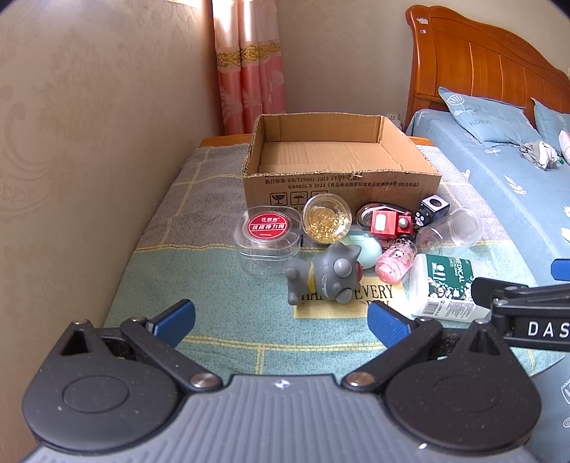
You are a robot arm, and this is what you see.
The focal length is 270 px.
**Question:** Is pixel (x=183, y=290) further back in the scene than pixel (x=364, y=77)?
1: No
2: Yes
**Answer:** 1

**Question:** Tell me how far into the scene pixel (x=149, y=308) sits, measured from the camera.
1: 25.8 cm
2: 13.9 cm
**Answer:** 1

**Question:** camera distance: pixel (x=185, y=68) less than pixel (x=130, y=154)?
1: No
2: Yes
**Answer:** 1

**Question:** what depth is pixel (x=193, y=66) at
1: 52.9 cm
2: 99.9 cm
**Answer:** 1

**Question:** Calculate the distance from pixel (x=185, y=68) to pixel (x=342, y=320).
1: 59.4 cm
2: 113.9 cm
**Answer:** 1

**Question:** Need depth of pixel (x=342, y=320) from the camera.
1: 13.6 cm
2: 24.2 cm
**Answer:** 2

